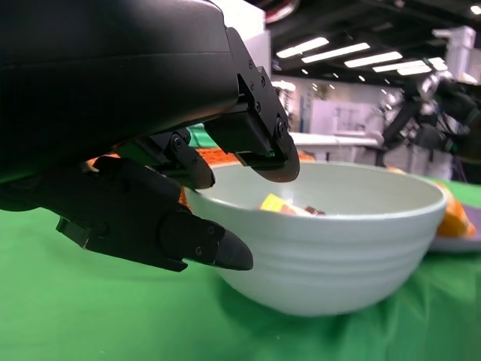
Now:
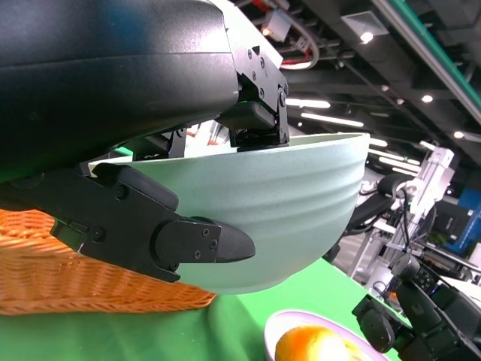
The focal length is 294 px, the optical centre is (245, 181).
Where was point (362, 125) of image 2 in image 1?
[368, 46]
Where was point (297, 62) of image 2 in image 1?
[279, 8]
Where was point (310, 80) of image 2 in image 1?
[298, 23]
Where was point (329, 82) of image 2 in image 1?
[318, 16]
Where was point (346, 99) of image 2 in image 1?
[341, 26]
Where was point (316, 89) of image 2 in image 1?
[308, 29]
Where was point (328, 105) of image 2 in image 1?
[326, 41]
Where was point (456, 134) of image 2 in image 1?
[474, 10]
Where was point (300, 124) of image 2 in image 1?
[304, 70]
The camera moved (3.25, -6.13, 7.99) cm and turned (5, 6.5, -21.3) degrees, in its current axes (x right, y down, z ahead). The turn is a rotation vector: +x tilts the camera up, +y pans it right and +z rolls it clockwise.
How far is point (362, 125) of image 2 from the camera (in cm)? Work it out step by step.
Same point in image 1: (368, 46)
Lens distortion: small
Corrected for the turn = (368, 46) rotated by (-5, -6.5, 21.3) degrees = (361, 124)
Disparity in x = 361 - 362 = -1 px, too small to triangulate
Estimated depth: about 633.5 cm
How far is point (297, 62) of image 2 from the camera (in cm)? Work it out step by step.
Same point in image 1: (279, 8)
Lens distortion: small
Corrected for the turn = (279, 8) rotated by (-5, -6.5, 21.3) degrees = (298, 59)
Disparity in y = 59 - 62 = -3 px, too small to triangulate
Estimated depth: about 560.6 cm
